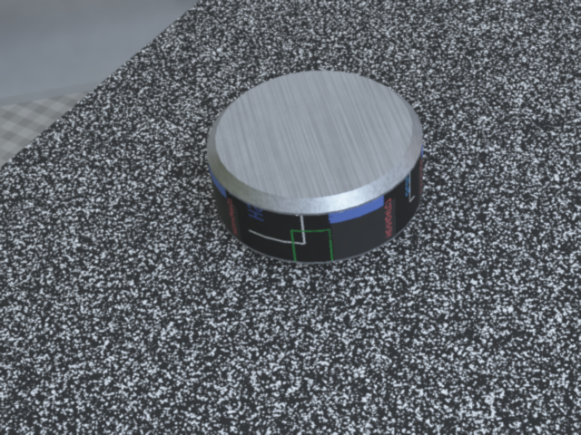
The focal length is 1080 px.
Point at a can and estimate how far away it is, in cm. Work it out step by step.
Location: (317, 166)
Opposite edges: (209, 167), (422, 167)
Span in the image = 422 - 209 = 213 px
Physical span ≈ 8.2 cm
Depth = focal length * physical span / span in the image = 1080 * 8.2 / 213 = 41.6 cm
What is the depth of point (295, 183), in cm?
40.1
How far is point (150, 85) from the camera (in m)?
0.510
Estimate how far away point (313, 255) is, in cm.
41.0
